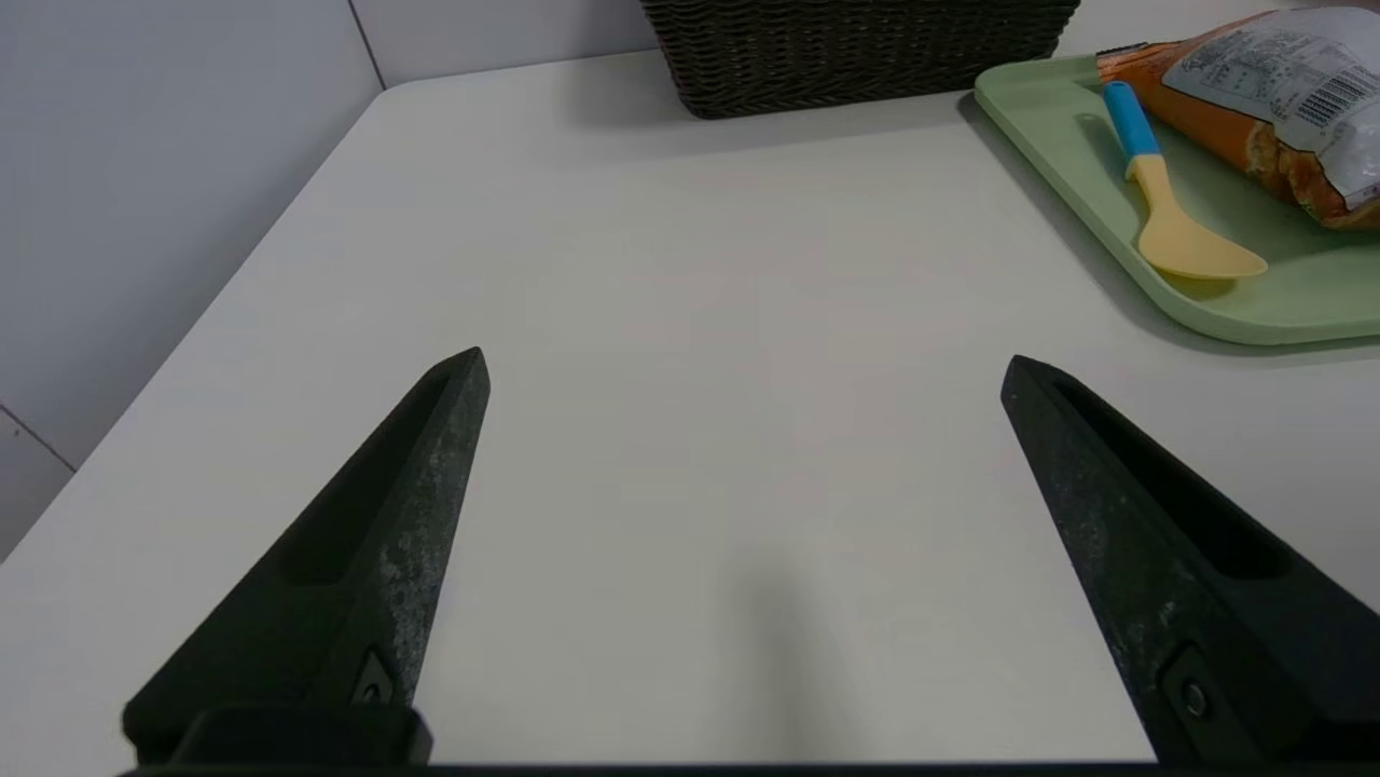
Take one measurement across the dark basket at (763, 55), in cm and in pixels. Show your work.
True size ≈ 22.5 cm
Edges: (666, 59), (1031, 59)
Size in the image = 1031 - 666 = 365 px
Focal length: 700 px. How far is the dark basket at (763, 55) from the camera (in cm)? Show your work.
Distance = focal length * true size / size in the image = 700 * 22.5 / 365 = 43.2 cm
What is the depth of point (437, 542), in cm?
9.5
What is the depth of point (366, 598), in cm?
7.4
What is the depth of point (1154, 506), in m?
0.085
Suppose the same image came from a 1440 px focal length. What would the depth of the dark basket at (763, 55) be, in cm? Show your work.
Distance = focal length * true size / size in the image = 1440 * 22.5 / 365 = 88.8 cm
